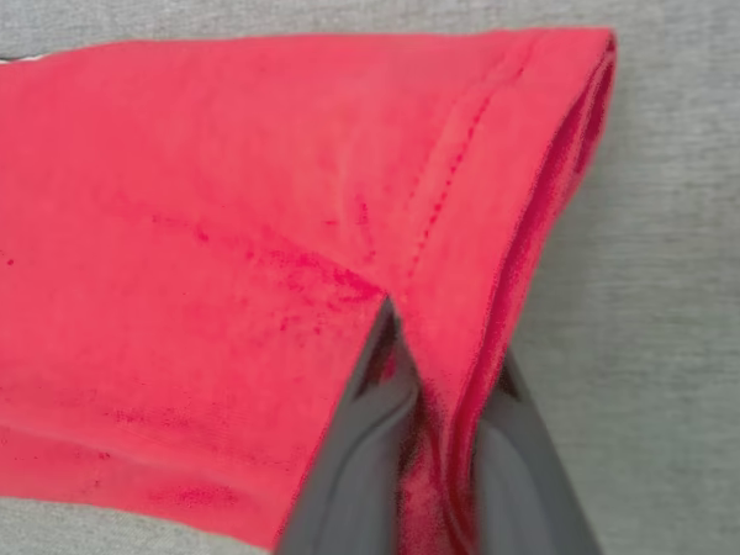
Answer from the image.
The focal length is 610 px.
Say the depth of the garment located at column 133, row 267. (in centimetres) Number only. 17.5
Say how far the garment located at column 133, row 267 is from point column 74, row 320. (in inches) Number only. 1.1
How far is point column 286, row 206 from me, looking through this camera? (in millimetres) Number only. 141
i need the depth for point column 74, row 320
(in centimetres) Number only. 18.4
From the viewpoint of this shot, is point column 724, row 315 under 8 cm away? Nope.
